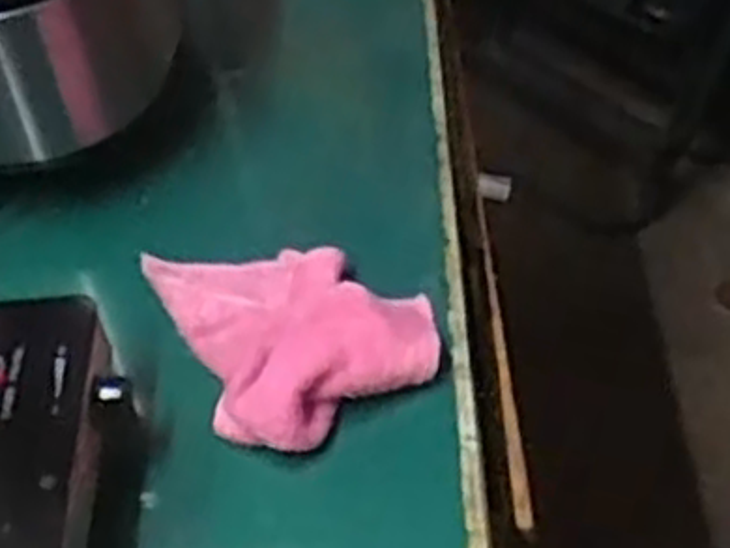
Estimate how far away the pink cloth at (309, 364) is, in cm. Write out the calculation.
Endpoints: (176, 332), (440, 332)
Actual size ≈ 16.1 cm
Size in pixels = 440 - 176 = 264 px
Focal length ≈ 1230 px
Depth = focal length · actual size / size in pixels = 1230 · 16.1 / 264 = 75.0 cm
